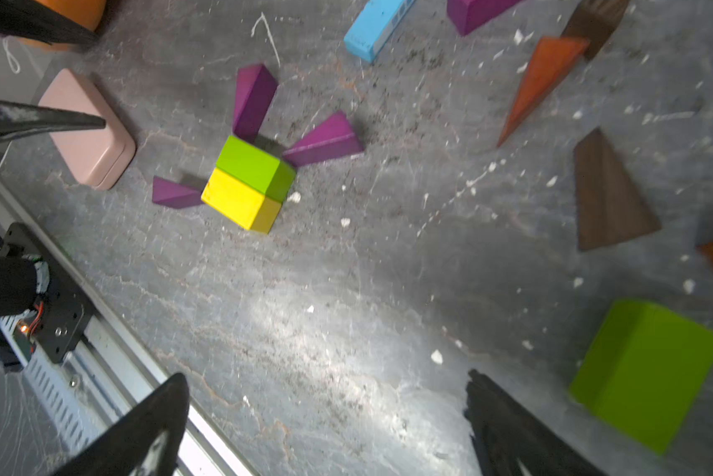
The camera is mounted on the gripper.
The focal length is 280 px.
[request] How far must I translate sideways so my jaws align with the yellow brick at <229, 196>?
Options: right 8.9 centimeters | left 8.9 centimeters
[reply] left 8.9 centimeters
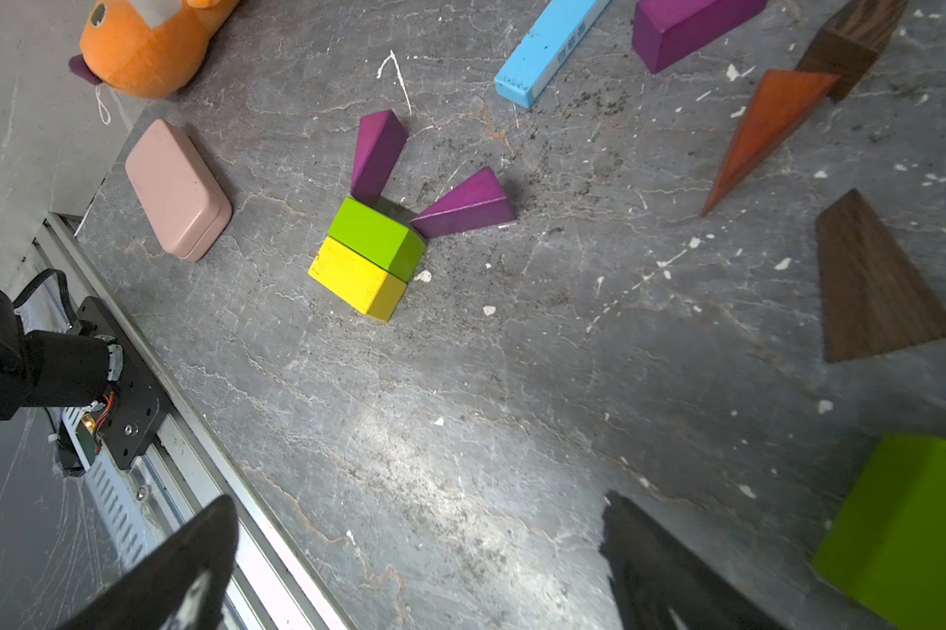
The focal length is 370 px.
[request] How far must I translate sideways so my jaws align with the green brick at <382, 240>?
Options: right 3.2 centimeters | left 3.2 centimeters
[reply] left 3.2 centimeters
